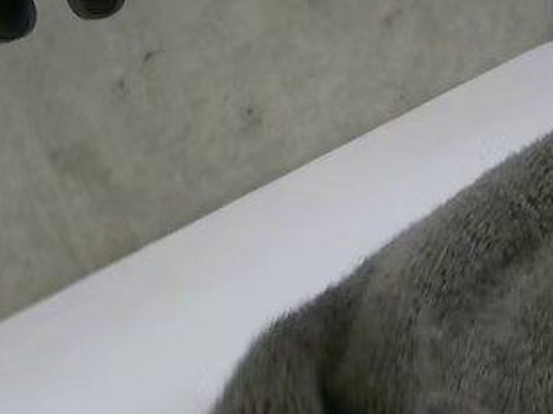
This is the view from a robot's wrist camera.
Question: Looking at this photo, would you say the spot at pixel <443, 63> is nearer to the camera than the spot at pixel <63, 208>? Return a boolean.
Answer: False

Question: depth from camera for the spot at pixel <56, 112>
In mm, please. A rough figure will do.
Answer: 649

Question: Along the viewing direction, how far away is the spot at pixel <180, 242>? In mm, please. A rough figure will do.
Answer: 682

Question: What's the range from the camera to the spot at pixel <88, 196>? In mm, please. A rough figure will do.
Answer: 672

Question: Depth reading at the spot at pixel <116, 39>? In mm, please. A rough figure will do.
Answer: 665

